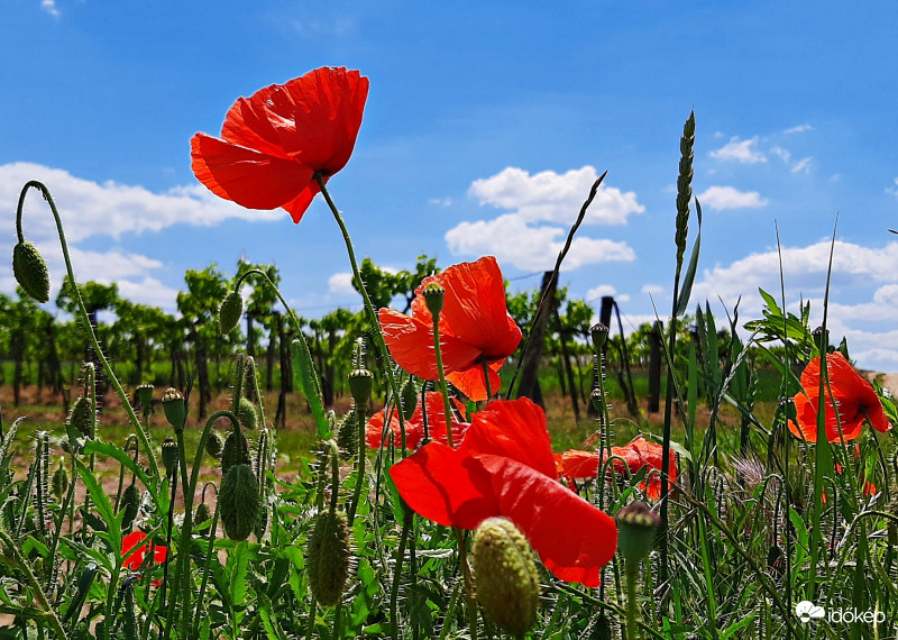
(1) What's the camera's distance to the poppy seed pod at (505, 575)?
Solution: 219 millimetres.
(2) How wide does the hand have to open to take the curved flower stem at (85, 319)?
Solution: 2 millimetres.
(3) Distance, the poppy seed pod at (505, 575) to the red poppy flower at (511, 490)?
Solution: 42 millimetres.
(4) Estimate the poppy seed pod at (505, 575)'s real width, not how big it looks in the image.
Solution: 11 millimetres.
